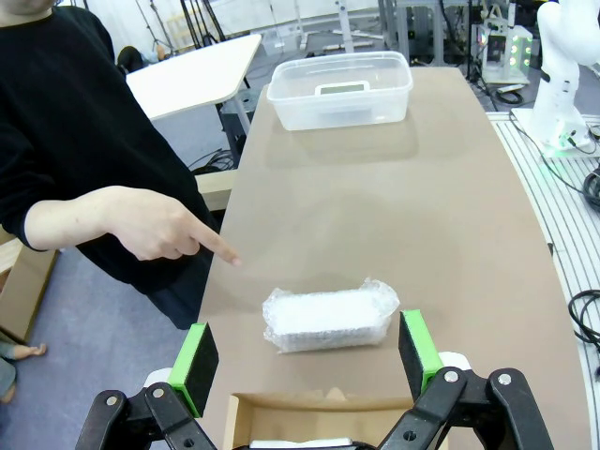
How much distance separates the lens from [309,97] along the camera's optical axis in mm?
695

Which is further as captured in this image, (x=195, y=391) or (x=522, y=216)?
(x=522, y=216)

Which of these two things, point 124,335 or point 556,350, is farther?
point 124,335

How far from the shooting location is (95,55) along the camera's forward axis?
0.444 meters

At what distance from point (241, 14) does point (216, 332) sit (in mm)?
4063

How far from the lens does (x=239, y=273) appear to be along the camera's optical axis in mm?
575

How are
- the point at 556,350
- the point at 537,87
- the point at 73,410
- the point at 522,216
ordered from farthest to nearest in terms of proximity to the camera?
the point at 537,87 → the point at 73,410 → the point at 522,216 → the point at 556,350

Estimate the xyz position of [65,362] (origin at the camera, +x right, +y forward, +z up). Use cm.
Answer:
(-141.3, 156.0, -78.0)

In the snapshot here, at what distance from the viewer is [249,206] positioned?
0.667 metres

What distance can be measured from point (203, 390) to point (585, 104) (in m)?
3.043

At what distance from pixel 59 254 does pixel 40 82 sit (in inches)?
91.76

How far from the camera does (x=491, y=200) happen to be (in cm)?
56.5

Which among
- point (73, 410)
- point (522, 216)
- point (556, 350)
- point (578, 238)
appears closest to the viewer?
point (556, 350)

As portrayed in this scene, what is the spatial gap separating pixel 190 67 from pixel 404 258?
1188 millimetres

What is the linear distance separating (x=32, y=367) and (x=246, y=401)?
85.07 inches

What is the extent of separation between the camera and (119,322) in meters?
1.665

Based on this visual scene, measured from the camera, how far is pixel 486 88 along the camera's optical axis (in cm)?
212.4

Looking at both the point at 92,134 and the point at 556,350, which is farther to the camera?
the point at 92,134

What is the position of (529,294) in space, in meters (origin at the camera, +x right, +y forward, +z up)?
(0.349, 0.442, -0.100)

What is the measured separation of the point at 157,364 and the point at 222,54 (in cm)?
144.8

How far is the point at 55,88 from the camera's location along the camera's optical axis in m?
0.389

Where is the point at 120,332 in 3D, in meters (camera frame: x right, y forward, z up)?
(-1.004, 1.626, -0.557)

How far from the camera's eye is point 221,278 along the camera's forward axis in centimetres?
57.4
